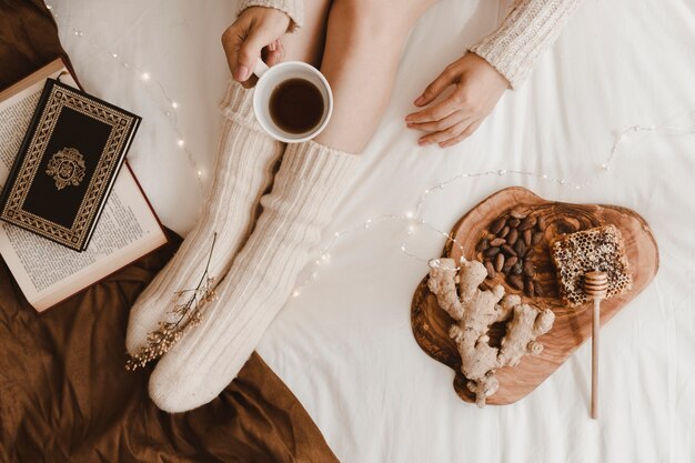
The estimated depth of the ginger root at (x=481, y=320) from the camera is 77.9 centimetres.
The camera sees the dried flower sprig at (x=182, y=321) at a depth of 81.8 centimetres.
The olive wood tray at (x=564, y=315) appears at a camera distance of 80.1 centimetres.
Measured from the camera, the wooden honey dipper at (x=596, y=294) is 76.2 centimetres away.
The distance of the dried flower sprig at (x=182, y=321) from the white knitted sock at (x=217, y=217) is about 13.6 centimetres.
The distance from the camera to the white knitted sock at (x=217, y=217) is 81.6 centimetres.
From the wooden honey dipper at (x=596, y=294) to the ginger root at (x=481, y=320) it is 13.5 centimetres.
